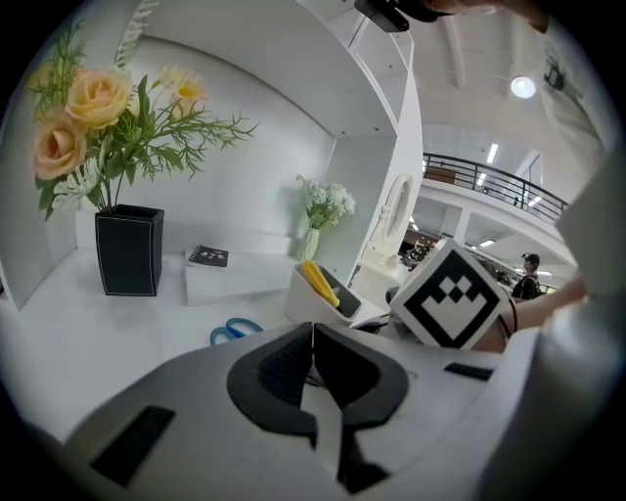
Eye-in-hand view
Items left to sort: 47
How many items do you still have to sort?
I still have 47 items to sort.

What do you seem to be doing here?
Possibly handling or tidying items on a desk

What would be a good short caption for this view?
Gripper over a white desk with flowers

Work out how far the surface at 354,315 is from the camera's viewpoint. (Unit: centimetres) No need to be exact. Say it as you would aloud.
Twenty centimetres.

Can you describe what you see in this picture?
A gripper with dark jaws points towards a white desk holding flowers in vases, a pair of blue-handled scissors and a small container with something yellow in it, with a large indoor space behind.

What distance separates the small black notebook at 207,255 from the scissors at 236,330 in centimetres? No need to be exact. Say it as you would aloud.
Twenty-one centimetres.

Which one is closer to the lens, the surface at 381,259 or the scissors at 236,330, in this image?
The scissors at 236,330.

